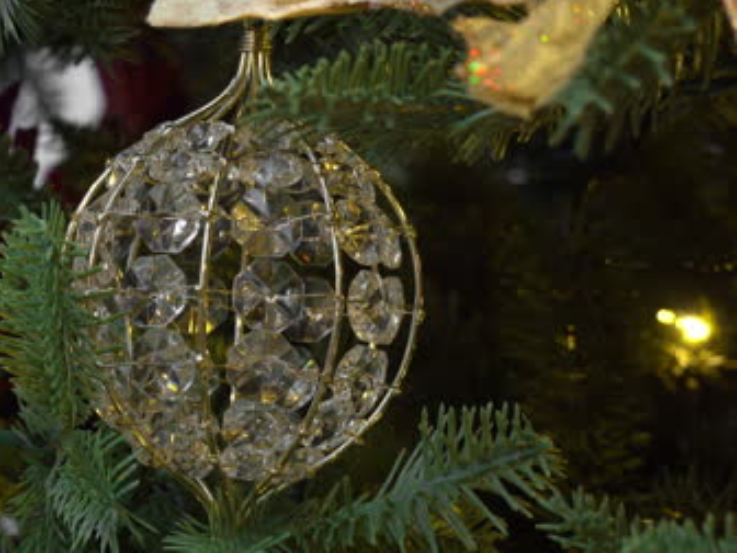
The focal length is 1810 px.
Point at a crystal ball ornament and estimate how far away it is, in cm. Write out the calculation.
Location: (246, 295)
Edge pixels: (251, 31), (268, 488)
Size in pixels = √((268 − 251)² + (488 − 31)²) = 457 px
True size ≈ 10.8 cm
Depth = focal length × true size / size in pixels = 1810 × 10.8 / 457 = 42.8 cm
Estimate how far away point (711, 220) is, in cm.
53.8
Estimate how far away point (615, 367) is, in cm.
52.1
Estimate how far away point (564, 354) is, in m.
0.520
